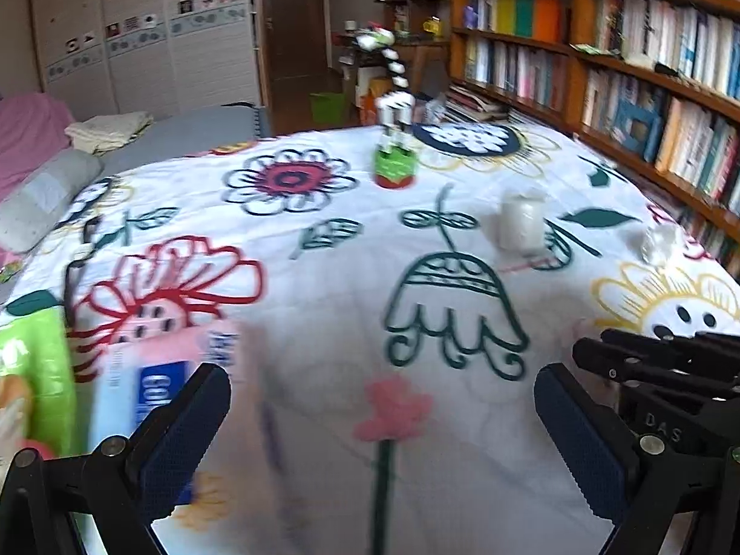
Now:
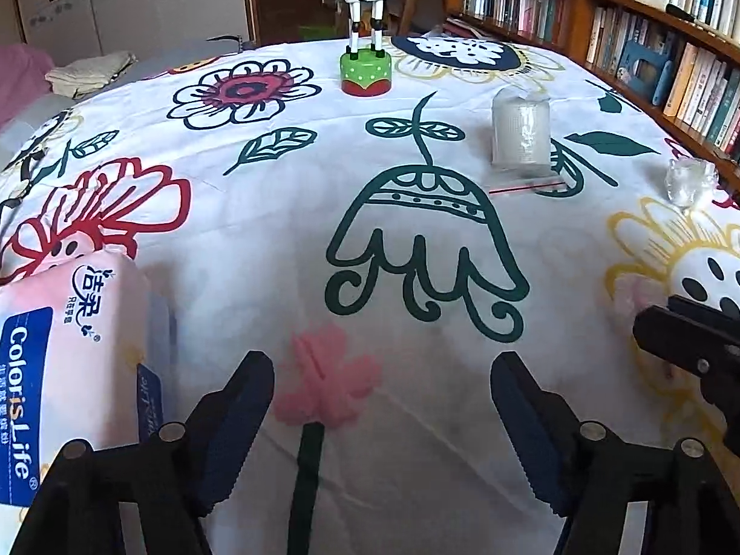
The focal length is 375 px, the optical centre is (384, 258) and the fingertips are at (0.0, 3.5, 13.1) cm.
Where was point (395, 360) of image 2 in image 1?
[439, 396]
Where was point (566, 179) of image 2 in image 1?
[559, 255]
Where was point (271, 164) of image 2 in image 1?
[329, 251]
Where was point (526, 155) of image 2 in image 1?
[525, 241]
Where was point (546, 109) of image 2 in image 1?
[540, 203]
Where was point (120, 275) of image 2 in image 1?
[246, 340]
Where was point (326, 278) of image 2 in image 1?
[384, 341]
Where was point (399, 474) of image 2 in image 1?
[447, 471]
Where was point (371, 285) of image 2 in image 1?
[417, 345]
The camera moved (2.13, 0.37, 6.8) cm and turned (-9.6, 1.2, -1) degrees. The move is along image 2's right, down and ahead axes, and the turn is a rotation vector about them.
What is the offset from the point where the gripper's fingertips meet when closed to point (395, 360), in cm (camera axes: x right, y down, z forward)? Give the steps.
Same point in image 1: (439, 396)
Lens distortion: too large to triangulate
Depth ≈ 14.5 cm
Right of the camera = (x - centre x) × depth / focal length = (395 - 384) × 14.5 / 375 = 0.4 cm
Down from the camera = (y - centre y) × depth / focal length = (360 - 258) × 14.5 / 375 = 3.9 cm
From the fingertips = (right, down, depth) - fingertips = (0.4, 3.9, 14.5) - (0.0, 3.5, 13.1) = (0.4, 0.4, 1.4) cm
Would the fingertips close on that exact spot? maybe
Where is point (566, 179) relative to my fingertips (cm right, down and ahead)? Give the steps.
Same point in image 1: (559, 255)
Lens distortion: too large to triangulate
Depth ≈ 22.9 cm
Right of the camera ≈ 12.4 cm
Down from the camera ≈ -5.4 cm
From the fingertips = (right, down, depth) - fingertips = (12.4, -5.4, 22.9) - (0.0, 3.5, 13.1) = (12.4, -8.9, 9.8) cm
Would the fingertips close on that exact spot? no
